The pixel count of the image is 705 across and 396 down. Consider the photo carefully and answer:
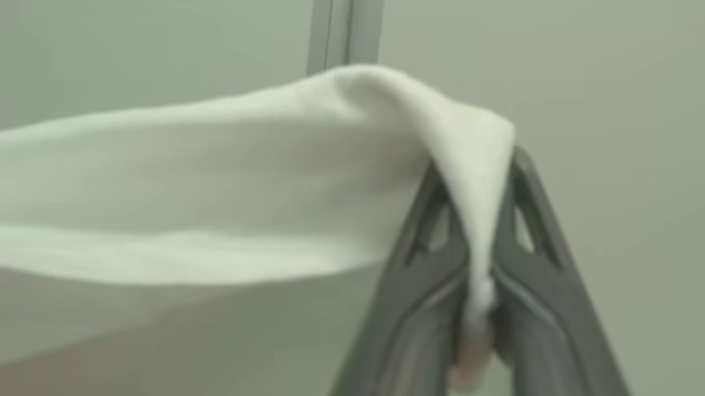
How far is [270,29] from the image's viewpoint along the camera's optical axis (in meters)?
0.668

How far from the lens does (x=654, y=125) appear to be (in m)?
0.555

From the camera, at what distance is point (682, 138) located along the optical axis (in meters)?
0.548

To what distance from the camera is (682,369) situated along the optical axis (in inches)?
22.96

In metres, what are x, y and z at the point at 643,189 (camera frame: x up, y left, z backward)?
(0.005, -0.256, -0.568)

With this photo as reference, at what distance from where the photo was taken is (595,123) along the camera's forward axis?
57.4cm

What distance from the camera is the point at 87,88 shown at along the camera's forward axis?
74.7cm

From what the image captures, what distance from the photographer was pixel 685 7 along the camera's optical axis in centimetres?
52.9

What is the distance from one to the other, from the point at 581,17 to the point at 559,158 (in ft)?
0.422

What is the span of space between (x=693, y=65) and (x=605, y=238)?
6.82 inches

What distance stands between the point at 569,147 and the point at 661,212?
0.329 feet

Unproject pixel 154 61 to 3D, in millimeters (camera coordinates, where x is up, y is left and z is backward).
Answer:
(138, 194, -716)

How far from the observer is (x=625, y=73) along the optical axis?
557 millimetres

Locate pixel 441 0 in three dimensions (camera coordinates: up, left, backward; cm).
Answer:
(18.1, -7.9, -60.8)

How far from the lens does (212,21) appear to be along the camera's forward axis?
27.07 inches
